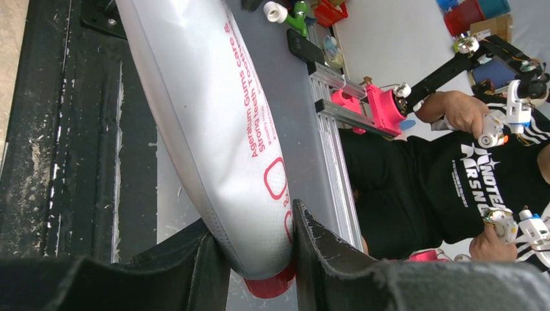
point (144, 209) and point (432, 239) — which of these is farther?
point (432, 239)

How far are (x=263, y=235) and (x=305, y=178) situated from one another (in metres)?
0.498

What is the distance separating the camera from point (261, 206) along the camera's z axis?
9.6 centimetres

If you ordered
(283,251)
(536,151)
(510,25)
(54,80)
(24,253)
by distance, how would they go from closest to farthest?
(283,251) → (24,253) → (54,80) → (536,151) → (510,25)

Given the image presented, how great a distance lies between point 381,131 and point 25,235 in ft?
2.851

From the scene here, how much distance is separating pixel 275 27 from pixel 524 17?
2.337 metres

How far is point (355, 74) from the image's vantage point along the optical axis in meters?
2.713

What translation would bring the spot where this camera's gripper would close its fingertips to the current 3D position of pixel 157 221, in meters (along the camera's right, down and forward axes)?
(-0.148, 0.059, 0.209)

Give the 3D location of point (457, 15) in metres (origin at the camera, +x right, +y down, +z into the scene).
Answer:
(1.443, -1.142, 2.231)

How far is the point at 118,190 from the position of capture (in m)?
0.338

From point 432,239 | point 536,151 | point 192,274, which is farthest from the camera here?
point 432,239

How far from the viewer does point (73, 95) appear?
33.9 centimetres

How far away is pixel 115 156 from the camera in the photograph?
1.141ft

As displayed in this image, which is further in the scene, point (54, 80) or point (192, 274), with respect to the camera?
point (54, 80)

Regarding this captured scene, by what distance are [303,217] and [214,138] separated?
0.170 ft

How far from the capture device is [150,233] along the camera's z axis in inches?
13.64

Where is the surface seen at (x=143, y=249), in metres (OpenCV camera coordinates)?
(-0.163, 0.112, 0.336)

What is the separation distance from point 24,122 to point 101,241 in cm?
15.4

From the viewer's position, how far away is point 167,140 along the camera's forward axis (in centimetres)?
7.6

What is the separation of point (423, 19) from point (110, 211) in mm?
2798

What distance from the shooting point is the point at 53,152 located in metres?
0.310

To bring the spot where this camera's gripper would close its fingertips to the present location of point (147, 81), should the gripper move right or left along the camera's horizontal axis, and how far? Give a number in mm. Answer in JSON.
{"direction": "left", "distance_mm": 25}

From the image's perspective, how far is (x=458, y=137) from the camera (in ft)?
3.037

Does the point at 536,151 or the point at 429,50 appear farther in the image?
the point at 429,50

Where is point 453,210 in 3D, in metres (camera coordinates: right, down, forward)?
(0.550, 0.168, 0.872)

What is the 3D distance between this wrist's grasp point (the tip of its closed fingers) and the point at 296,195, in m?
0.412

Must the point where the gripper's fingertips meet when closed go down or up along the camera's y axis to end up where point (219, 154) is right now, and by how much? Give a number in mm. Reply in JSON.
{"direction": "up", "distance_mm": 25}
